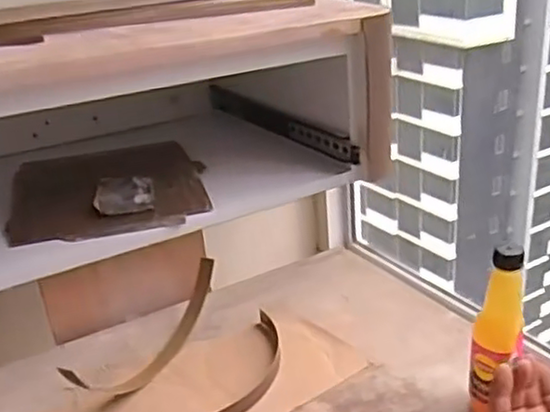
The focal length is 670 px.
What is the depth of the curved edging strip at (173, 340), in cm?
83.7
